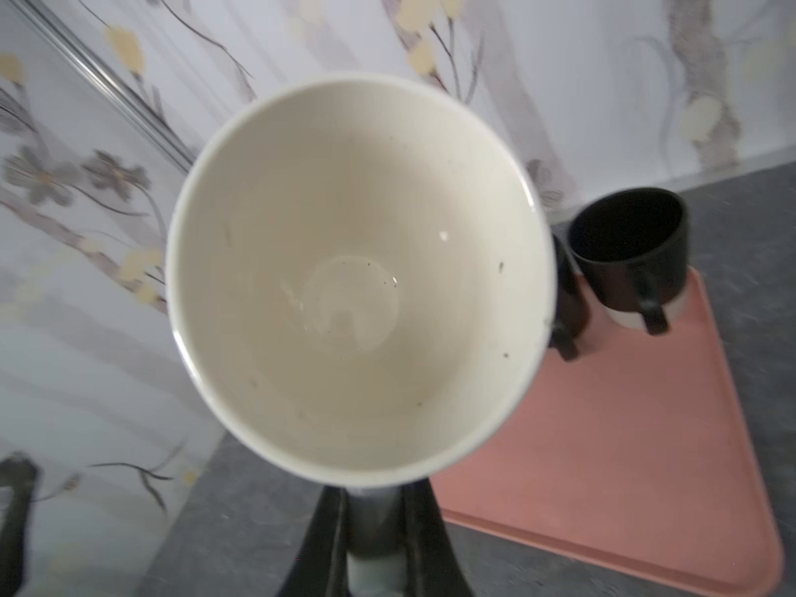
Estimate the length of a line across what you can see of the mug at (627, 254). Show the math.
True span ≈ 12.2 cm
Edge pixels: (626, 326), (629, 189)
Span in pixels = √((629 - 626)² + (326 - 189)²) = 137 px
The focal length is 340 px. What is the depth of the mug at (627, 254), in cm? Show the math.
Depth = focal length × true span / span in pixels = 340 × 12.2 / 137 = 30.3 cm
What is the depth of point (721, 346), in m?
0.278
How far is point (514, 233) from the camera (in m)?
0.079
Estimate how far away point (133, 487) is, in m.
0.616
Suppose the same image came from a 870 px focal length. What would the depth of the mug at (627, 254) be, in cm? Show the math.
Depth = focal length × true span / span in pixels = 870 × 12.2 / 137 = 77.5 cm
